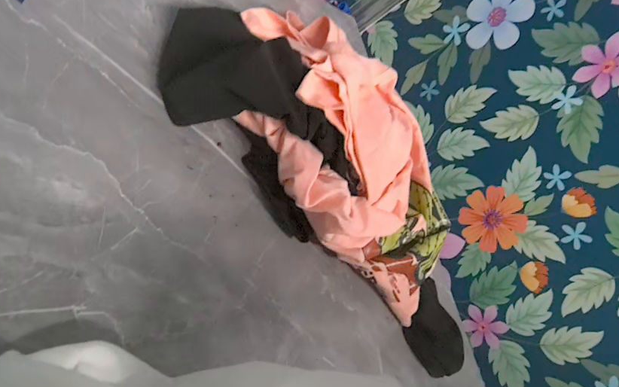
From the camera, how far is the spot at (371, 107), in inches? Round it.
21 in
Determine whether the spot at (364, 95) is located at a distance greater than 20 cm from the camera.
Yes
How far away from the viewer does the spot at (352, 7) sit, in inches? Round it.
35 in
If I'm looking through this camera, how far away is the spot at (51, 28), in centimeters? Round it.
35 cm
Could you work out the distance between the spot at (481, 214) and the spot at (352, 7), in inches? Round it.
15 in
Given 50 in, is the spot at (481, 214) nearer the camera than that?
Yes
